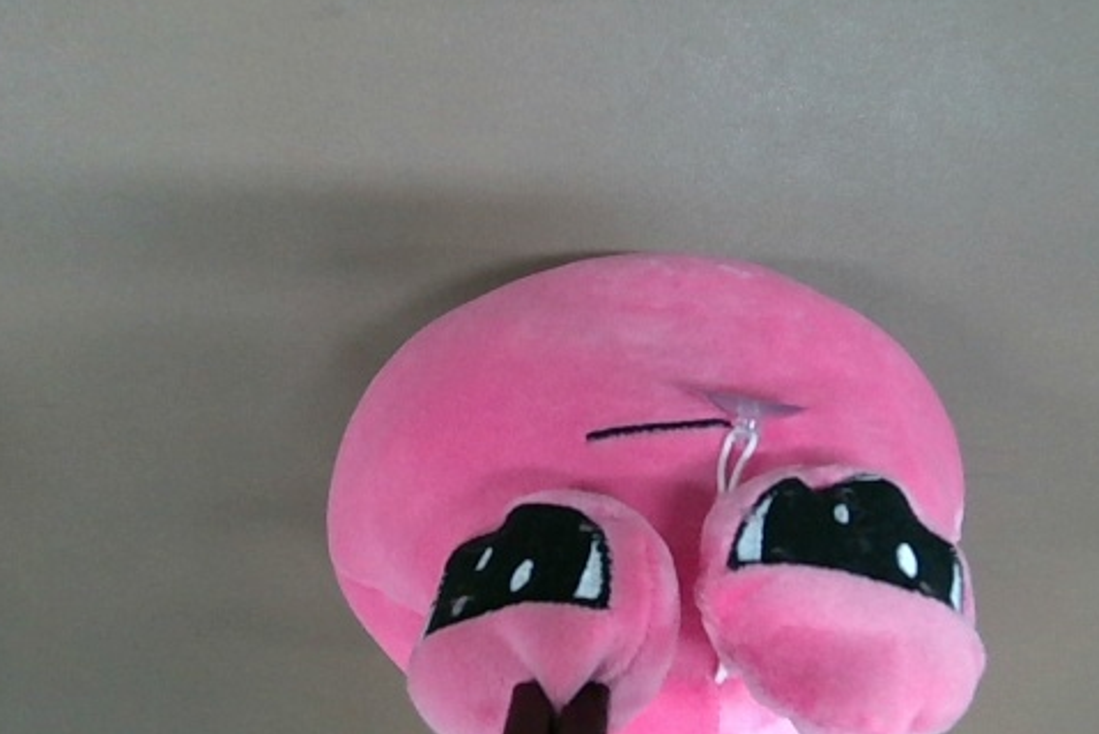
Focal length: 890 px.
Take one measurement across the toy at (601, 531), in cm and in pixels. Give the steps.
Real span ≈ 17.2 cm
Edges: (334, 564), (962, 488)
Span in pixels = √((962 − 334)² + (564 − 488)²) = 633 px
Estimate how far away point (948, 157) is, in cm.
30.9
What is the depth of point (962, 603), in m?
0.18
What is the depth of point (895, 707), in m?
0.16
